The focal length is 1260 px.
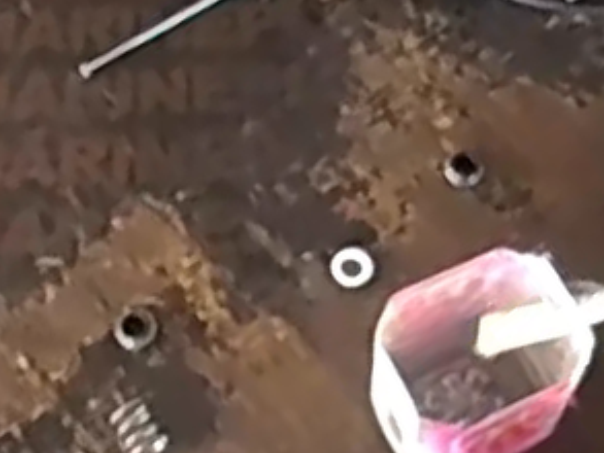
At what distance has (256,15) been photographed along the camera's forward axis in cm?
78.5

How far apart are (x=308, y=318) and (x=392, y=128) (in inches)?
5.09

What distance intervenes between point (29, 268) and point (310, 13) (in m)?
0.235

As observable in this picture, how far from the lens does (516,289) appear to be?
62.7cm

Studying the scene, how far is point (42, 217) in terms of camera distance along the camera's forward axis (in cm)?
72.7

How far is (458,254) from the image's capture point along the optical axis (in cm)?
71.2

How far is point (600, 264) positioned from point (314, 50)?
8.38 inches

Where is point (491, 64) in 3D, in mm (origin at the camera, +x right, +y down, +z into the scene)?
(115, -99, 768)

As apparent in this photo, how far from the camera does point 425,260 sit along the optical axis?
71.1 centimetres

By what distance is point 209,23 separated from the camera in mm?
783

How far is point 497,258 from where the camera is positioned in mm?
612

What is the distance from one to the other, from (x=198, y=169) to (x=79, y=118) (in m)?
0.081

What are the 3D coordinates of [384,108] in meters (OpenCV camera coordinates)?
(0.049, -0.071, 0.756)

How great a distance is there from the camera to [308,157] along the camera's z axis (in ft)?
2.443

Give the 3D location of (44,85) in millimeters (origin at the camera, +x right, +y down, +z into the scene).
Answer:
(-158, -86, 763)

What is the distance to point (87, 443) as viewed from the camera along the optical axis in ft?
2.205
